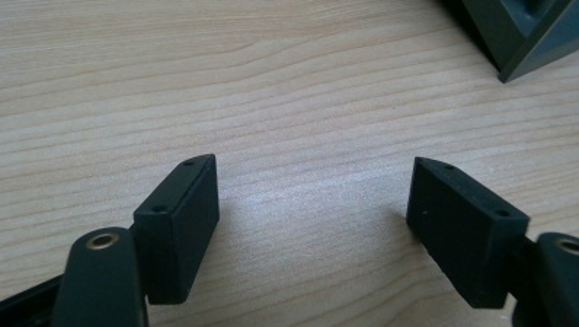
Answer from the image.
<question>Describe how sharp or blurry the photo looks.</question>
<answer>The photo looks a little soft and grainy, though the main shapes are clear.</answer>
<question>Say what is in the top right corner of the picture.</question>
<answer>It is part of a dark, angular object with a pointed corner, but it's cut off by the edge, so I can't tell exactly what it is.</answer>
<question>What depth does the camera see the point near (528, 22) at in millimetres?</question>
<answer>131 mm</answer>
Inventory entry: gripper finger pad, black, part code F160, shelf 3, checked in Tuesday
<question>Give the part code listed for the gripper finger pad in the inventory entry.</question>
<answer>The part code listed is F160.</answer>
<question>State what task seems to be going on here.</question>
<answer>No clear task can be seen; the gripper is open over a bare patch of wood-grain surface with nothing between its fingers.</answer>
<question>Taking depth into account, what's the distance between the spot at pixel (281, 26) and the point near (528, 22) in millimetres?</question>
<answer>106 mm</answer>
